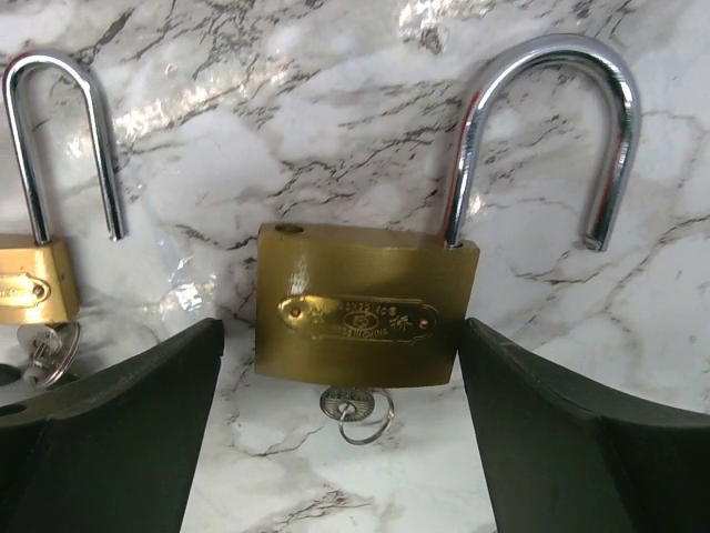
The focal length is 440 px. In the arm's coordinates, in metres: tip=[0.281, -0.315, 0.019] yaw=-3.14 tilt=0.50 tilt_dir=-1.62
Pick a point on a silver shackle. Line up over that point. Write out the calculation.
Silver shackle: at (590, 56)
Spot straight below the gripper: (339, 326)
Offset right in the image ≈ 0.071 m
Offset up in the image ≈ 0.084 m
Image right, in the arm's axes = (cos(yaw), sin(yaw)) = (cos(-3.14), sin(-3.14)) = (-1.000, -0.002)
Image up, in the arm's axes = (-sin(yaw), cos(yaw)) = (0.002, -1.000)
Move = offset right · image right + offset up · image up = 0.071 · (-1.000, -0.002) + 0.084 · (0.002, -1.000) = (-0.071, -0.084) m
Goal = tip + move = (0.281, -0.315) + (-0.071, -0.084) = (0.210, -0.399) m
Distance to move = √((-0.071)² + (-0.084)²) = 0.110 m
Lined up before the move (within 0.02 m)? 0.110 ≥ 0.02, so no
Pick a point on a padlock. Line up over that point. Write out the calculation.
Padlock: at (38, 288)
Spot straight below the gripper: (339, 326)
Offset right in the image ≈ -0.094 m
Offset up in the image ≈ 0.018 m
Image right, in the arm's axes = (cos(yaw), sin(yaw)) = (cos(-3.14), sin(-3.14)) = (-1.000, -0.002)
Image up, in the arm's axes = (-sin(yaw), cos(yaw)) = (0.002, -1.000)
Move = offset right · image right + offset up · image up = -0.094 · (-1.000, -0.002) + 0.018 · (0.002, -1.000) = (0.094, -0.018) m
Goal = tip + move = (0.281, -0.315) + (0.094, -0.018) = (0.375, -0.333) m
Distance to move = √(0.094² + (-0.018)²) = 0.096 m
Lined up before the move (within 0.02 m)? 0.096 ≥ 0.02, so no
